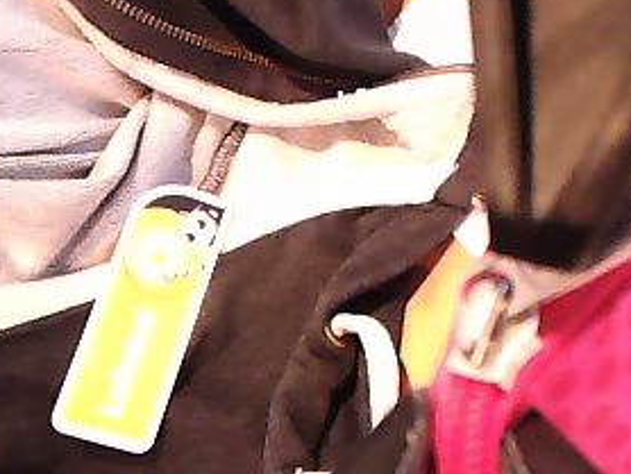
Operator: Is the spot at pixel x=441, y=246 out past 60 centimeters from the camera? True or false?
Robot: false
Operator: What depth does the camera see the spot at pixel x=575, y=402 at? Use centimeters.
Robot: 12.3 centimeters
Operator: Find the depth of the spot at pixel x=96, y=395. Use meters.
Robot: 0.382 meters
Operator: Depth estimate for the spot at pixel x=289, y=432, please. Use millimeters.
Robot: 340 millimeters
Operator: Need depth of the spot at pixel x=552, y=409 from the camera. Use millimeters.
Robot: 120 millimeters
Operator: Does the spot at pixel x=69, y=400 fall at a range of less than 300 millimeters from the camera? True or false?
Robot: false
